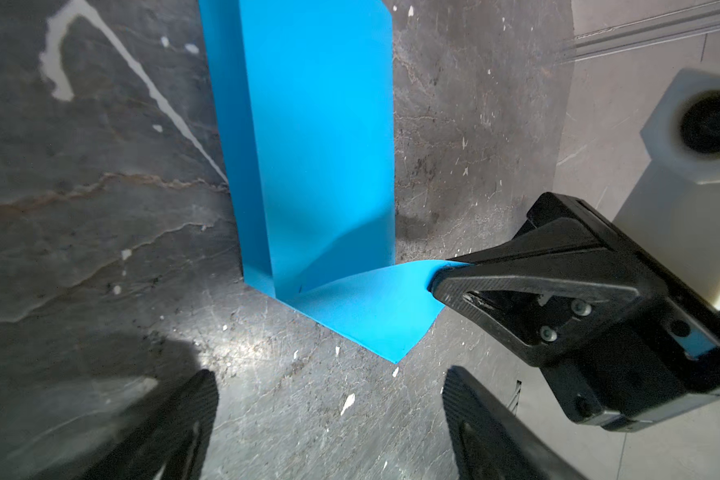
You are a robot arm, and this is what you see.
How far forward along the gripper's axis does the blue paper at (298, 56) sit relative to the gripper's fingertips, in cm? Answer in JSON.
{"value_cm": 4.2}

